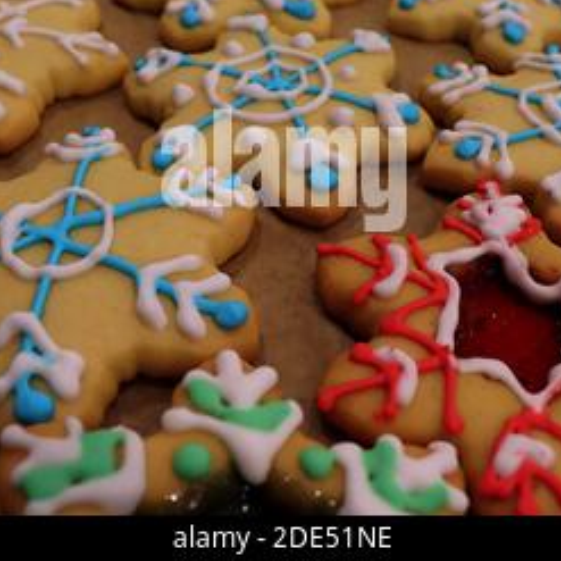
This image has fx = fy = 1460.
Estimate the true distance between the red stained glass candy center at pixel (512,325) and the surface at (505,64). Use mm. About 100mm, straight-line.
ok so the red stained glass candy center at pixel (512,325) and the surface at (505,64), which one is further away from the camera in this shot The farther one is the surface at (505,64).
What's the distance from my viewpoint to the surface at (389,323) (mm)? Depth: 284mm.
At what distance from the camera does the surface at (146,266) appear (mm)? Looks like 292mm.
